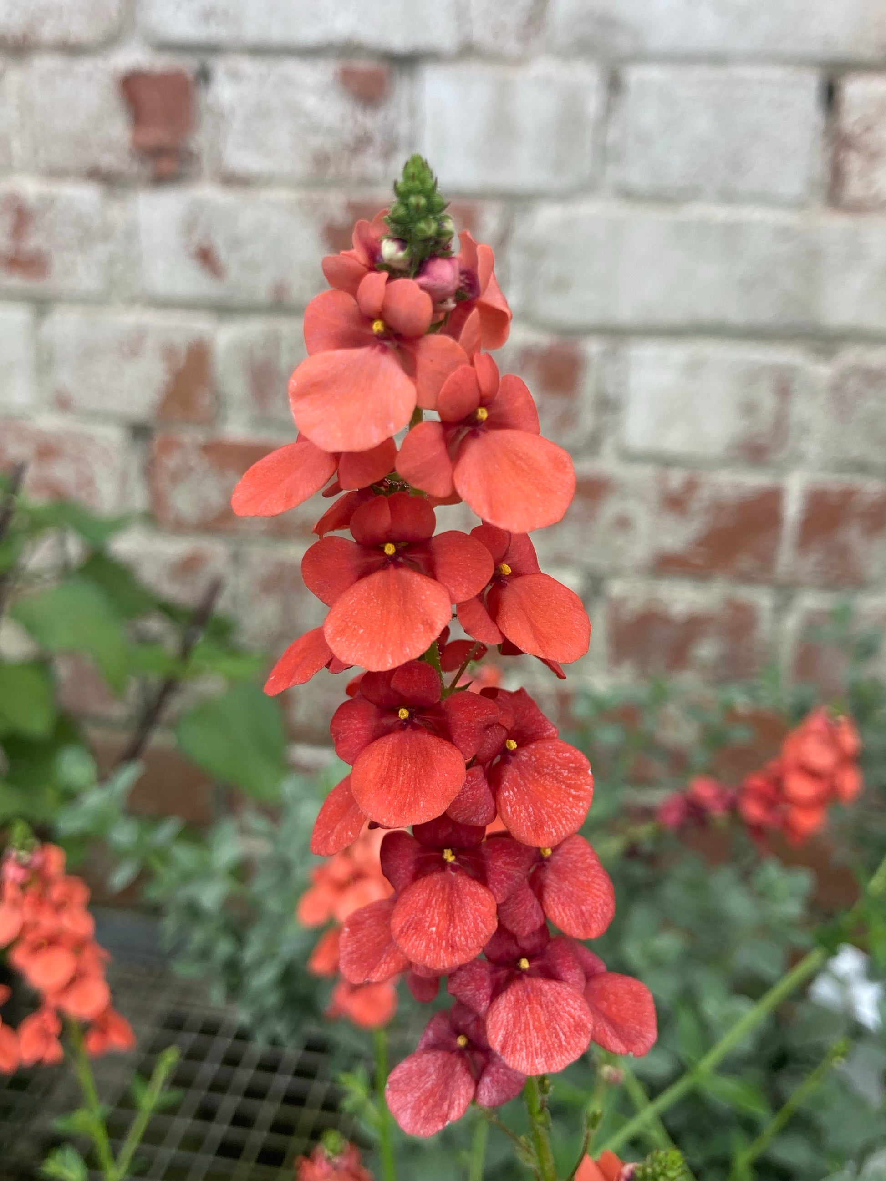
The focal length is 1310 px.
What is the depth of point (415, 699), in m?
0.17
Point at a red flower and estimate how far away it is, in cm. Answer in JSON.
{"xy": [391, 580], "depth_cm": 16.4}
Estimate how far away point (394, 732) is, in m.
0.17
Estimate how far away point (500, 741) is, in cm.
16.9
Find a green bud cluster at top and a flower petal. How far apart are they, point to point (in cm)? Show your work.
Green bud cluster at top: at (420, 214), depth ≈ 16.5 cm
Flower petal: at (386, 619), depth ≈ 16.1 cm
Offset across the image ≈ 5.1 cm
Depth offset = 16.5 − 16.1 = 0.4 cm
Total distance = √(offset across the image² + depth offset²) = √(5.1² + 0.4²) = 5.1 cm
